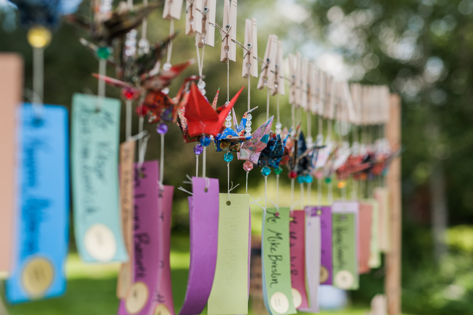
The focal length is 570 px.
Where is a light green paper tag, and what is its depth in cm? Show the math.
Pixel: (344, 251)
Endpoints: (342, 212), (347, 289)
Size in the image = √((347 − 342)² + (289 − 212)²) = 77 px
Real size ≈ 12.3 cm
Depth = focal length × real size / size in the image = 570 × 12.3 / 77 = 91.1 cm
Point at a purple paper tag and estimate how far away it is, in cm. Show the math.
Pixel: (324, 241)
Endpoints: (320, 207), (328, 284)
Size in the image = √((328 − 320)² + (284 − 207)²) = 77 px
Real size ≈ 11.3 cm
Depth = focal length × real size / size in the image = 570 × 11.3 / 77 = 83.6 cm
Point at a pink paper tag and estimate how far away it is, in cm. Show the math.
Pixel: (298, 258)
Endpoints: (296, 210), (298, 307)
Size in the image = √((298 − 296)² + (307 − 210)²) = 97 px
Real size ≈ 13.1 cm
Depth = focal length × real size / size in the image = 570 × 13.1 / 97 = 77.0 cm
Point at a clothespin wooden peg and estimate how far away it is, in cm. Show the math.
Pixel: (250, 49)
Endpoints: (247, 77), (251, 17)
Size in the image = √((251 − 247)² + (77 − 17)²) = 60 px
Real size ≈ 7.5 cm
Depth = focal length × real size / size in the image = 570 × 7.5 / 60 = 71.2 cm
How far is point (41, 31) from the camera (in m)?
0.51
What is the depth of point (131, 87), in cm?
58.4
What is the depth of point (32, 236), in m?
0.50
